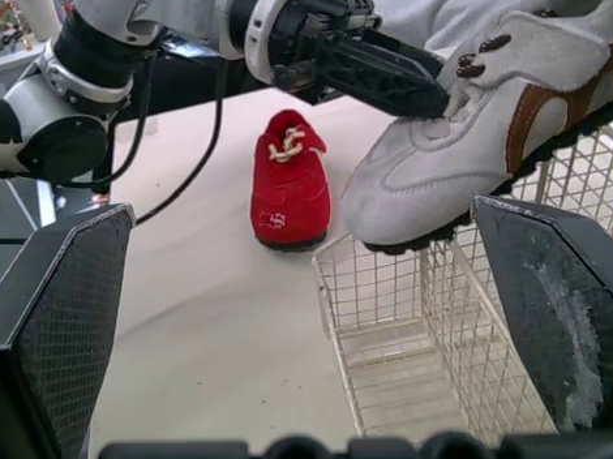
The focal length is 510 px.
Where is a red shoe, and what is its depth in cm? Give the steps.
Pixel: (291, 197)
Opposite edges: (255, 177), (327, 183)
Span in pixels = √((327 - 255)² + (183 - 177)²) = 72 px
Actual span ≈ 6.8 cm
Distance from the camera = focal length · actual span / span in pixels = 510 · 6.8 / 72 = 48.2 cm
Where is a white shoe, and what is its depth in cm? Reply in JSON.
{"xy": [549, 74], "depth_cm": 19.2}
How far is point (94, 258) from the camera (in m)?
0.08
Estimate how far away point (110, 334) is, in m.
0.09
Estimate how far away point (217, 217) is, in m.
0.50
